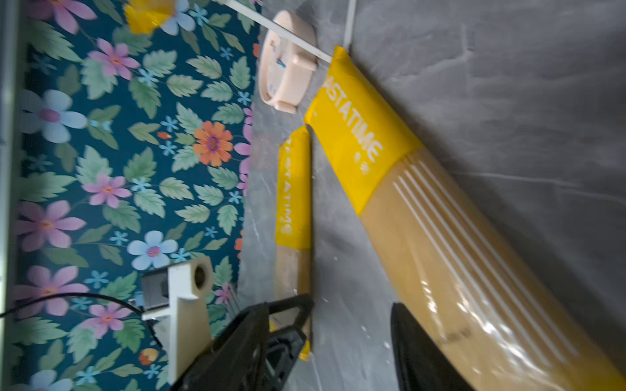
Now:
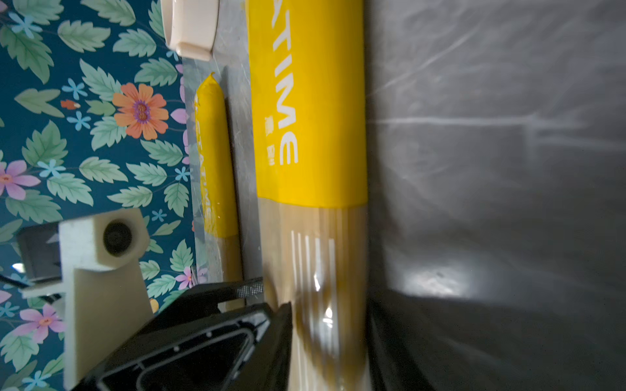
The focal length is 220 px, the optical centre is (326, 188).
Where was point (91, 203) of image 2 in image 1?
[162, 216]
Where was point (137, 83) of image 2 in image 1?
[213, 121]
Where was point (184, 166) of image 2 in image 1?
[237, 190]
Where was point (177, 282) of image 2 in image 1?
[215, 297]
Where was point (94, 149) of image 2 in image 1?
[173, 171]
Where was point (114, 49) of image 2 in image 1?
[202, 95]
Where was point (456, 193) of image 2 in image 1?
[516, 216]
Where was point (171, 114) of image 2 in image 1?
[234, 147]
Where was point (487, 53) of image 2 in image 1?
[532, 147]
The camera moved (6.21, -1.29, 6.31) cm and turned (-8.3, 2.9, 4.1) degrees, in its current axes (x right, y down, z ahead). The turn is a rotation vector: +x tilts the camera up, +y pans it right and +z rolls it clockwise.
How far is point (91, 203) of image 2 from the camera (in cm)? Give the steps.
In image 1: (162, 216)
Lens distortion: small
With the camera's turn undone = (162, 216) rotated by (8.3, -2.9, -4.1) degrees = (148, 197)
Shift in x = 148 - 91 = 57 px
Pixels from centre = 148 - 326 = -178 px
Depth = (focal length × move right - pixels from centre × move ahead) / shift = (220 × 6.21 - (-178) × 6.31) / 57 = (1366.2 - (-1123.18)) / 57 = 2489.38 / 57 = 43.7 cm
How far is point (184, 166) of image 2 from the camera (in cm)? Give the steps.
In image 1: (237, 190)
Lens distortion: small
With the camera's turn undone = (237, 190) rotated by (8.3, -2.9, -4.1) degrees = (222, 165)
Shift in x = 222 - 184 = 38 px
Pixels from centre = 222 - 326 = -104 px
Depth = (focal length × move right - pixels from centre × move ahead) / shift = (220 × 6.21 - (-104) × 6.31) / 38 = (1366.2 - (-656.24)) / 38 = 2022.44 / 38 = 53.2 cm
